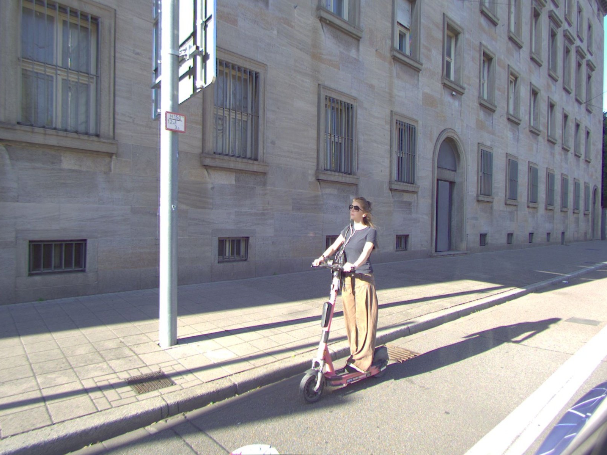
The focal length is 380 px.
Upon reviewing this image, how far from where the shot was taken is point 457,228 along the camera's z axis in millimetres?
16052

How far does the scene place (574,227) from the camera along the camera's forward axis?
2816 cm

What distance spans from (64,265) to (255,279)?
363cm

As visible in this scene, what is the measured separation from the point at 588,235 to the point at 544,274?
2502 centimetres

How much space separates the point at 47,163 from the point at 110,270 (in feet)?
6.34

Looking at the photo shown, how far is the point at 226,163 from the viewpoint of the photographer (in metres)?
7.78

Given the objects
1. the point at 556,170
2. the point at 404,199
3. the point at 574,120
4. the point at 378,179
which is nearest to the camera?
the point at 378,179

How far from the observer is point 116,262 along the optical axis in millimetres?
6378

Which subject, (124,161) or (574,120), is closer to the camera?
(124,161)

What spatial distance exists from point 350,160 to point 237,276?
4.82 metres

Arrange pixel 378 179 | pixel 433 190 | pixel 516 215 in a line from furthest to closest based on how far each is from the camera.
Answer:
1. pixel 516 215
2. pixel 433 190
3. pixel 378 179

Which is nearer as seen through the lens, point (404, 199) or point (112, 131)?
point (112, 131)

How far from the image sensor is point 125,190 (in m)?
6.45

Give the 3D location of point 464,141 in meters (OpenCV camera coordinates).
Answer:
(6.41, -3.31, 15.55)

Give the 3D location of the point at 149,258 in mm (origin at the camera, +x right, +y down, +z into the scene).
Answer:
(-2841, 541, 6750)

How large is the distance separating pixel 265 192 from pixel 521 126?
57.0 feet

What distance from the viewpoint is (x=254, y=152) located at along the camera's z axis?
8.56 meters

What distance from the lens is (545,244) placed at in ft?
75.2

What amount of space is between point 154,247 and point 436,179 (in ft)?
35.0

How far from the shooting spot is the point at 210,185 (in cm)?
764

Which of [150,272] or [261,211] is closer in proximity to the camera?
[150,272]

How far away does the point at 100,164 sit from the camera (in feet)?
20.3

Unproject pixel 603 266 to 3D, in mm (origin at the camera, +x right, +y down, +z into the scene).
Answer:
(10904, 1369, 14551)
